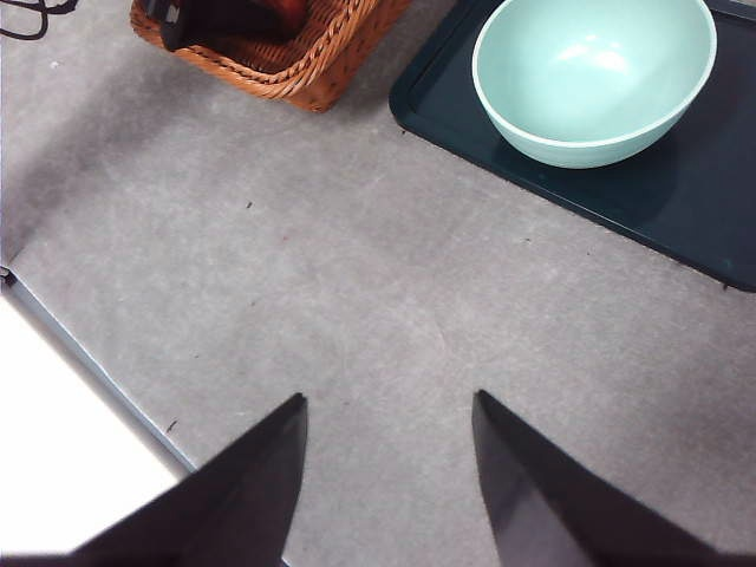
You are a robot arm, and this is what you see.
> If I wanted my jaws lined up with the basket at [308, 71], how far would I slide sideways? A rough figure will do. Tell me briefly.
2 inches left, approximately.
> In gripper-forward terms, how far away is the dark tray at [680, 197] from the tips? A rough figure will do. Tell me briefly.
7 inches from the fingertips.
> Teleop check — nudging the hand 4.3 inches forward, would it still be short of the basket? Return a boolean.
True
